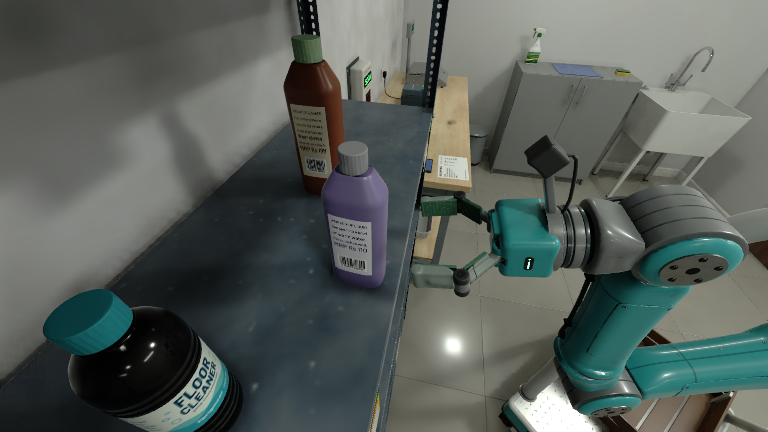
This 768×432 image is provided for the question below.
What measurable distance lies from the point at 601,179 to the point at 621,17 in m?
1.446

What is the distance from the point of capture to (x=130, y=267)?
465 millimetres

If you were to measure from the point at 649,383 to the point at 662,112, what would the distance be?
2.674m

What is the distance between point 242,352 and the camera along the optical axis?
343mm

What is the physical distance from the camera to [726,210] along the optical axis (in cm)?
246.9

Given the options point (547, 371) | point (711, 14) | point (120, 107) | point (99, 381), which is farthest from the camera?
point (711, 14)

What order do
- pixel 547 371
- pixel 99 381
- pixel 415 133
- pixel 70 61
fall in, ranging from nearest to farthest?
1. pixel 99 381
2. pixel 70 61
3. pixel 415 133
4. pixel 547 371

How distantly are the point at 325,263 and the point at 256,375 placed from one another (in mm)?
171

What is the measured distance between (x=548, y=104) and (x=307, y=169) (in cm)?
261.7

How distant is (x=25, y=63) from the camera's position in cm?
31.4

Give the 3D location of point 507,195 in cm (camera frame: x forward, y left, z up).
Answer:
(274.1, -119.3, 19.8)

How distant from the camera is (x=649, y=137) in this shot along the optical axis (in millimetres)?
2319

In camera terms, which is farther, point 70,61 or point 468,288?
point 70,61

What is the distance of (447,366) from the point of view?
1.573 meters

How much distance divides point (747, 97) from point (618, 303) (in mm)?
3750

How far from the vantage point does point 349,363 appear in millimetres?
336

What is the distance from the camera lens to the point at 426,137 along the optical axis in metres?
0.770

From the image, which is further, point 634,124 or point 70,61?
point 634,124

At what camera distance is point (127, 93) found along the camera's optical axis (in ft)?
1.381

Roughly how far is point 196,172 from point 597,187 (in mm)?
3431

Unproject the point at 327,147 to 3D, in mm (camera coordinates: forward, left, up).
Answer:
(493, 98, 119)

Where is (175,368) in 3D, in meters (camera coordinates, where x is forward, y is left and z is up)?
(0.199, 0.146, -0.107)
